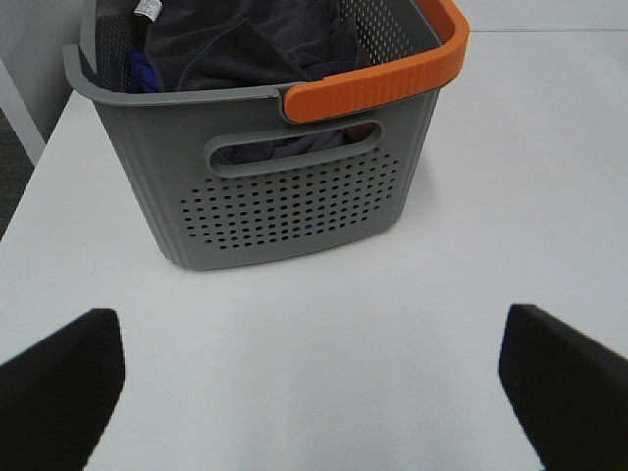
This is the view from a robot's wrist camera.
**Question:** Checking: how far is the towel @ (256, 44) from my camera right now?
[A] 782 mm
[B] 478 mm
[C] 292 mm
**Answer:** [B] 478 mm

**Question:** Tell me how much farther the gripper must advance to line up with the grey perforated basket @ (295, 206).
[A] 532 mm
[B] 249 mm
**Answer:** [B] 249 mm

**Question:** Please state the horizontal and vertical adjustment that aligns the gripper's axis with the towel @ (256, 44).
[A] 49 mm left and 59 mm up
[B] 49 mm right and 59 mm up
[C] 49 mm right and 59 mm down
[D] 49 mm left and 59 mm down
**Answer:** [A] 49 mm left and 59 mm up

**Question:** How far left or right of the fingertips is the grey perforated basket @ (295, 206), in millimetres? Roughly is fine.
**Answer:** 9 mm left

